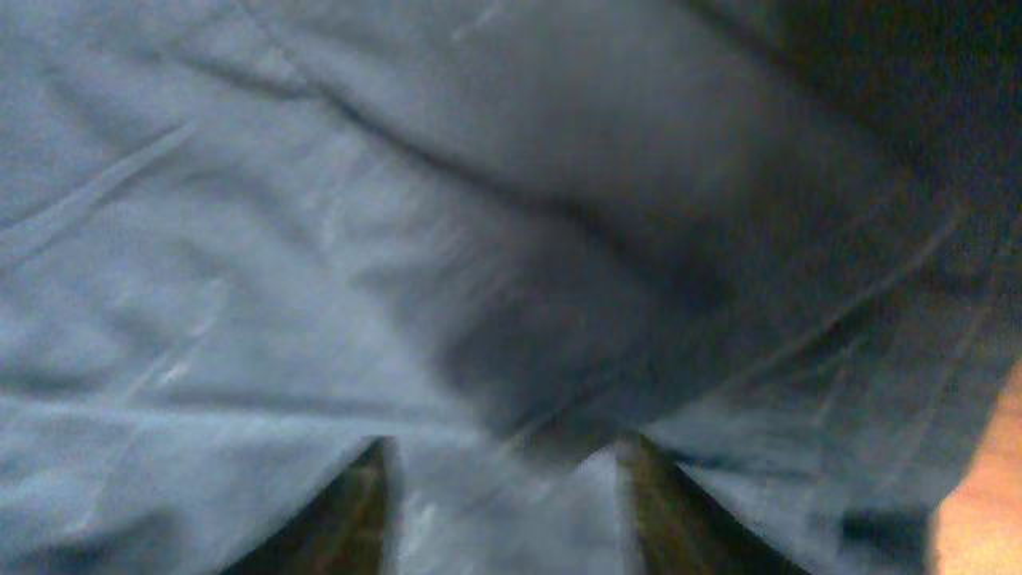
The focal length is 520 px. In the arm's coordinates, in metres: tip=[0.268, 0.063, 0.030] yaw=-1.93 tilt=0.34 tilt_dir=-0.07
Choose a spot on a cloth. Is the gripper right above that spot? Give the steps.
Cloth: at (435, 222)
Where the gripper would land: (522, 403)
Gap right in the picture ≈ -0.023 m
Gap up in the picture ≈ 0.046 m
Picture right, in the arm's axes = (cos(yaw), sin(yaw)) = (cos(-1.93), sin(-1.93)) = (-0.352, -0.936)
Picture up, in the arm's axes = (-sin(yaw), cos(yaw)) = (0.936, -0.352)
Move = gap right · picture right + gap up · picture up = -0.023 · (-0.352, -0.936) + 0.046 · (0.936, -0.352) = (0.051, 0.005) m
Target = tip + move = (0.268, 0.063) + (0.051, 0.005) = (0.319, 0.068) m
Distance to move = √(0.051² + 0.005²) = 0.051 m
Lined up (within 0.02 m)? 0.051 ≥ 0.02, so no
